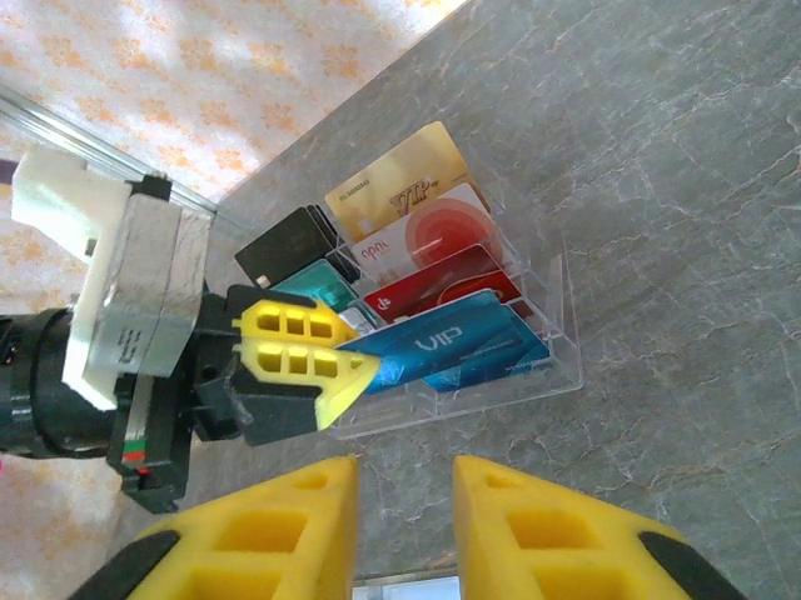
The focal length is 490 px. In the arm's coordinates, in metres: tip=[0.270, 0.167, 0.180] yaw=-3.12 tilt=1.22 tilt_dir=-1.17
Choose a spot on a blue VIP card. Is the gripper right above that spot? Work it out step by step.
Blue VIP card: pixel (432, 343)
Going straight down, the gripper lands at: (703, 556)
Gap right in the picture ≈ -0.062 m
Gap up in the picture ≈ 0.085 m
Picture right, in the arm's axes = (cos(yaw), sin(yaw)) = (cos(-3.12), sin(-3.12)) = (-1.000, -0.022)
Picture up, in the arm's axes = (-sin(yaw), cos(yaw)) = (0.022, -1.000)
Move = gap right × picture right + gap up × picture up = -0.062 × (-1.000, -0.022) + 0.085 × (0.022, -1.000) = (0.064, -0.084) m
Target = tip + move = (0.270, 0.167) + (0.064, -0.084) = (0.334, 0.083) m
Length of the move = √(0.064² + (-0.084)²) = 0.106 m
Lined up (within 0.02 m)? 0.106 ≥ 0.02, so no
